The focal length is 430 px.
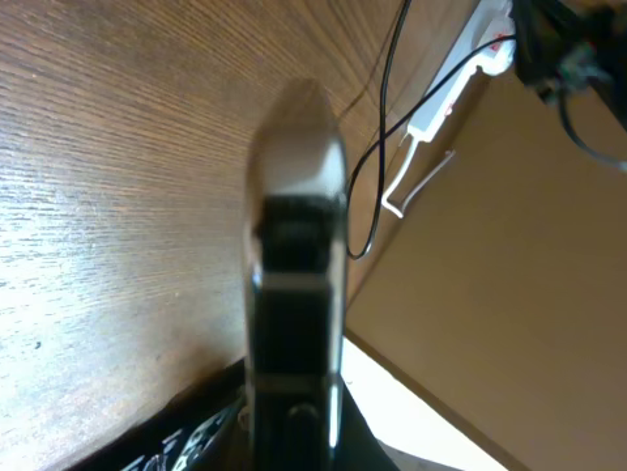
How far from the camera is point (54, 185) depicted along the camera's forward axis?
0.15m

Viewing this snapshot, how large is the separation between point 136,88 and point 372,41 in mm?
199

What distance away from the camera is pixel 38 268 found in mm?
167

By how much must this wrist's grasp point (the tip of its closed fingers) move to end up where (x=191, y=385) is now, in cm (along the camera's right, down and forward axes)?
(-10.8, 10.2, 28.7)

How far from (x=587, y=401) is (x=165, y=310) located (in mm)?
833

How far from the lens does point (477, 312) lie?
0.87 m

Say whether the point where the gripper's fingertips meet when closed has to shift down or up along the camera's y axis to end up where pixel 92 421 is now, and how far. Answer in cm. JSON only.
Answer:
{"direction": "down", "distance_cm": 8.7}

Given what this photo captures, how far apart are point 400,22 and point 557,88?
0.410 ft

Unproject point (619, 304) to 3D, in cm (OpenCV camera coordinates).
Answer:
(55.3, 12.4, 76.9)

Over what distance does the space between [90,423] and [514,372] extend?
2.613 feet

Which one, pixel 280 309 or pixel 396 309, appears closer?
pixel 280 309

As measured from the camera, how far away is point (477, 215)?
2.866 feet

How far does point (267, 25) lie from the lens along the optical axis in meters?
0.20

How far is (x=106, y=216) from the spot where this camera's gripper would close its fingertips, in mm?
131

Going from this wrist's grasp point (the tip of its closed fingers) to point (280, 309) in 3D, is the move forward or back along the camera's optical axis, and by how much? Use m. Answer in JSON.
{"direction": "back", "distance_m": 0.030}

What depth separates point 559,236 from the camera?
0.81 m

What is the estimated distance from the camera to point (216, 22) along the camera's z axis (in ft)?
0.57

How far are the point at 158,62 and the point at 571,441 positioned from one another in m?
0.95

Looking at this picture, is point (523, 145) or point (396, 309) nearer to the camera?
point (523, 145)

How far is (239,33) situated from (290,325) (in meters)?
0.16

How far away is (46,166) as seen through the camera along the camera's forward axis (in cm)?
14.6

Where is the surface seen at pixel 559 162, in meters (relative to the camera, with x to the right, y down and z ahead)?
(0.471, -0.139, 0.815)

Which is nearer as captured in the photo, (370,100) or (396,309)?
(370,100)

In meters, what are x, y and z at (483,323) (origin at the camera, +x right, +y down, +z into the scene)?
(0.344, 0.178, 0.862)

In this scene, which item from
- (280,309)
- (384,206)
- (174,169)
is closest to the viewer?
(280,309)

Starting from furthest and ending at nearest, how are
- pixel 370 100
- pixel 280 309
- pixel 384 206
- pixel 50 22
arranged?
pixel 384 206 → pixel 370 100 → pixel 50 22 → pixel 280 309

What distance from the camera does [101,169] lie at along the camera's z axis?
16.6 centimetres
